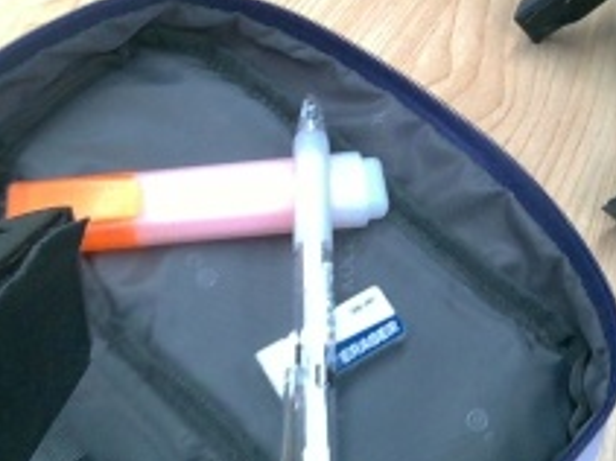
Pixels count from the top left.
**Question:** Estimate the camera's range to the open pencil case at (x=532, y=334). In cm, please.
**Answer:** 20.0 centimeters

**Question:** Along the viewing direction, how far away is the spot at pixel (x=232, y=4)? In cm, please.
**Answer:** 22.3 centimeters

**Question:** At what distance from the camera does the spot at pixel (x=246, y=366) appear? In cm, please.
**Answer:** 19.5 centimeters

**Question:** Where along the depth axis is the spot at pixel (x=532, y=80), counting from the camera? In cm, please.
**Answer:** 26.7 centimeters

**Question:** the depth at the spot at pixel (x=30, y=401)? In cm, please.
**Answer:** 8.4 centimeters

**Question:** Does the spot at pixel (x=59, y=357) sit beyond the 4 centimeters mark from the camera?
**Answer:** yes

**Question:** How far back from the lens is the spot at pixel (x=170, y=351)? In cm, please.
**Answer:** 19.7 centimeters

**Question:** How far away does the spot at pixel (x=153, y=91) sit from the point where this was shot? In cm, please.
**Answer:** 23.6 centimeters

